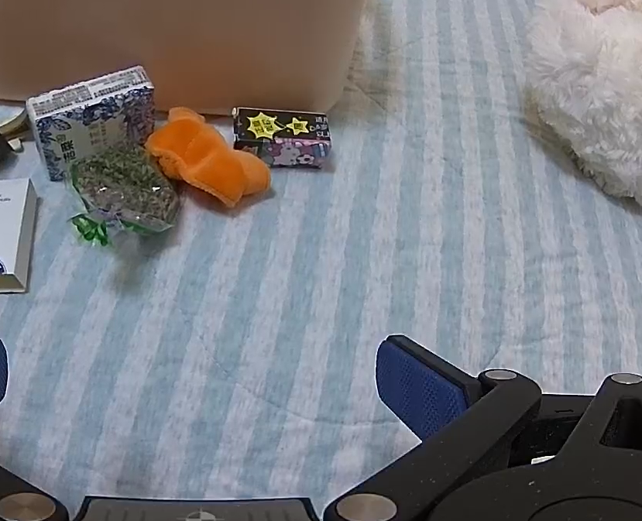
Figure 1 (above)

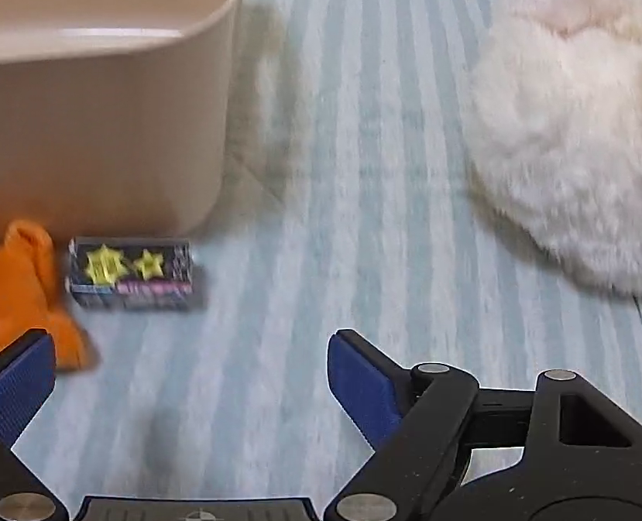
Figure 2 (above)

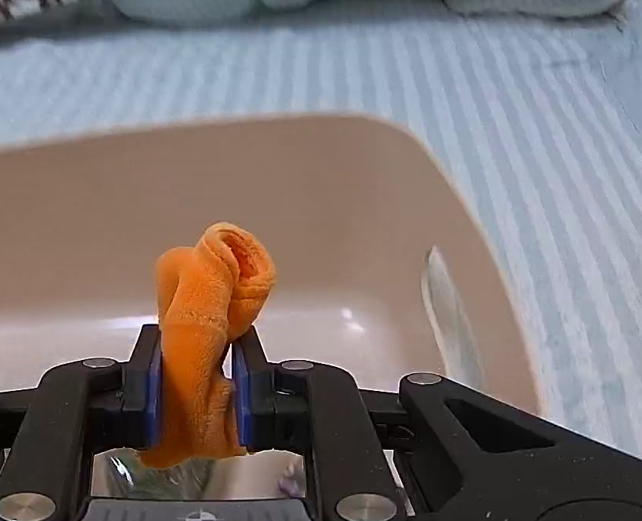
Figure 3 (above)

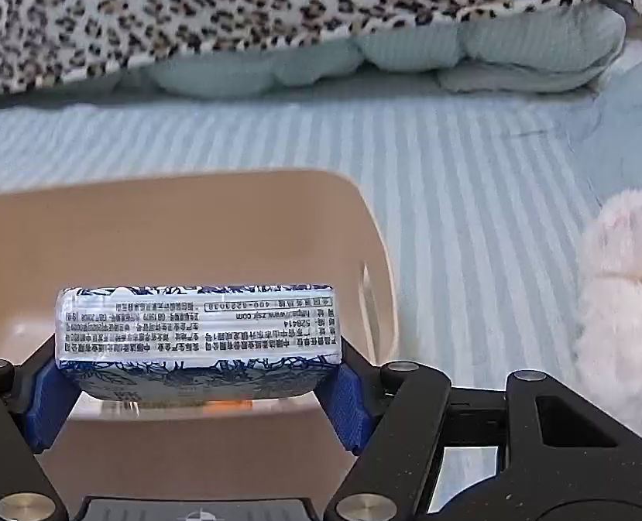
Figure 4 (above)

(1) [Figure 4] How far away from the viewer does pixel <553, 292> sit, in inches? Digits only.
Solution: 16.7
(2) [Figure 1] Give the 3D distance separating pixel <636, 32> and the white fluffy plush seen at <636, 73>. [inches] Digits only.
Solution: 1.5
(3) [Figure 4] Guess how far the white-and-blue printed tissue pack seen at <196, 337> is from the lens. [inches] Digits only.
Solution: 4.3
